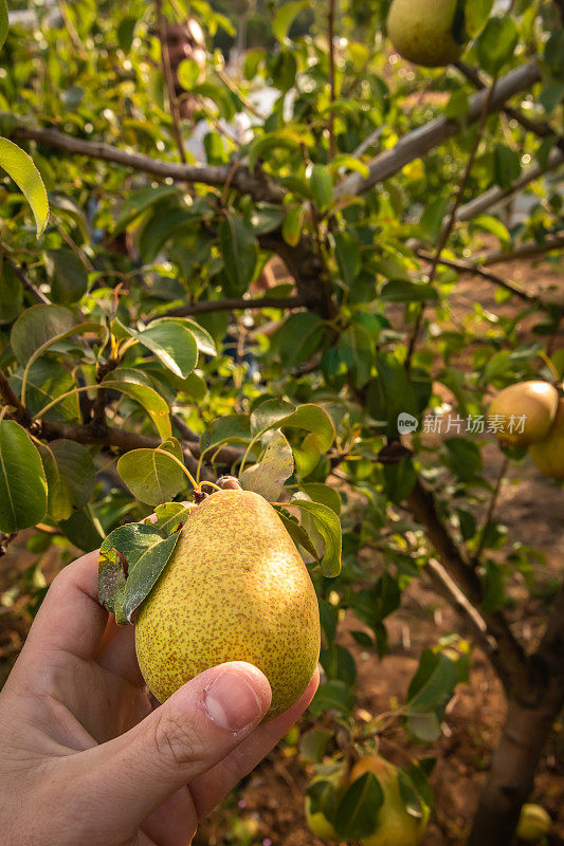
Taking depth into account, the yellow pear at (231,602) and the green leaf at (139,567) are 1.5 in apart.
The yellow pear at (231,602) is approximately 2.6 in in width.
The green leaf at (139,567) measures 1.0 in across.
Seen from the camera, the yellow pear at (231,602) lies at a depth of 13.0 in.
